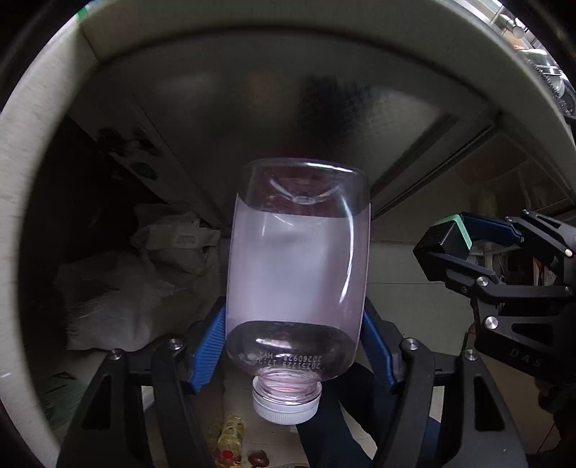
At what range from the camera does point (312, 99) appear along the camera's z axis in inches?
6.51

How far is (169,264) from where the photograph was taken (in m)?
0.495

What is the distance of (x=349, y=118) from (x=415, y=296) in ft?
2.757

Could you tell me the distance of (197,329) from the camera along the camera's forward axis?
8.3cm

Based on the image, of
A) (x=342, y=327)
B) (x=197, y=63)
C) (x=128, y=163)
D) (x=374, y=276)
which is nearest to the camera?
(x=342, y=327)

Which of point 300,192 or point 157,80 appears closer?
point 300,192

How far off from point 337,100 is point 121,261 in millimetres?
447

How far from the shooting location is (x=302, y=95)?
0.160 metres

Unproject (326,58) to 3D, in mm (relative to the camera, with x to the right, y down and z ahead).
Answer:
(26, -130, 116)

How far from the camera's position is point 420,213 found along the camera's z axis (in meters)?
0.455

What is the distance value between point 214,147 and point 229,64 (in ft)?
0.451

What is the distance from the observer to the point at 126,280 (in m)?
0.329

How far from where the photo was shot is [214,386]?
589mm

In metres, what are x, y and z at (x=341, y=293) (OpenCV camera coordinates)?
(0.021, 0.021, 0.087)

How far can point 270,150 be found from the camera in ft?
0.861

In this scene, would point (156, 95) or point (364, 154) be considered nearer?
point (156, 95)
